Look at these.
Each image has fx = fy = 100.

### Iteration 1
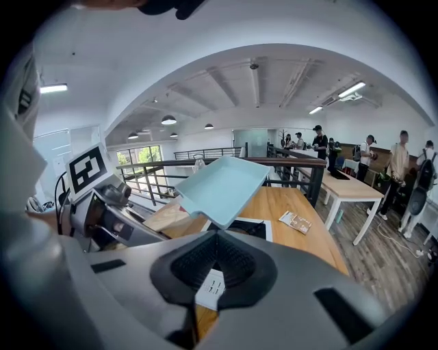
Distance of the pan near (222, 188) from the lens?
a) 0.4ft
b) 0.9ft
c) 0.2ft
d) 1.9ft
b) 0.9ft


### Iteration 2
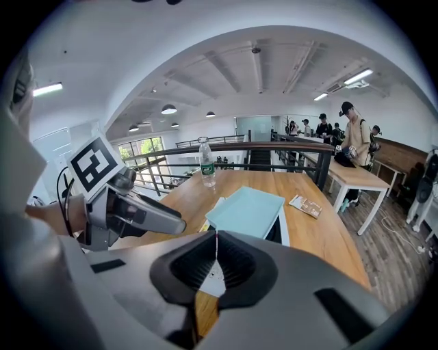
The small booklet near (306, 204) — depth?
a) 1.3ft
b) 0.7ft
a) 1.3ft

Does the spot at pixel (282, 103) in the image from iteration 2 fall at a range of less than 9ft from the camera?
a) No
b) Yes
a) No

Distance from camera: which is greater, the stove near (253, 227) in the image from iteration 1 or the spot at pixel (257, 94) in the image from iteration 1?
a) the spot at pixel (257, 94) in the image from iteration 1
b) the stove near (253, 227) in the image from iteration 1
a) the spot at pixel (257, 94) in the image from iteration 1

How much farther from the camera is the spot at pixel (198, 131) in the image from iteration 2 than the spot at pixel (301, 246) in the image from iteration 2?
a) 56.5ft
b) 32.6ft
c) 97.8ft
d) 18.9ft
d) 18.9ft

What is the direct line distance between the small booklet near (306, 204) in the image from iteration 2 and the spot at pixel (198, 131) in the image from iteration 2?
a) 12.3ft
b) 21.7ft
b) 21.7ft

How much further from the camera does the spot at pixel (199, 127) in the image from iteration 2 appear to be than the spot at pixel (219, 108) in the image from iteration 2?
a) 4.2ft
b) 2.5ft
b) 2.5ft

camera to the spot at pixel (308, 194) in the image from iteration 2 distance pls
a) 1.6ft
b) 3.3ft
a) 1.6ft

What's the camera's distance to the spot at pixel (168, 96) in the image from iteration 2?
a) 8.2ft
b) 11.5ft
b) 11.5ft

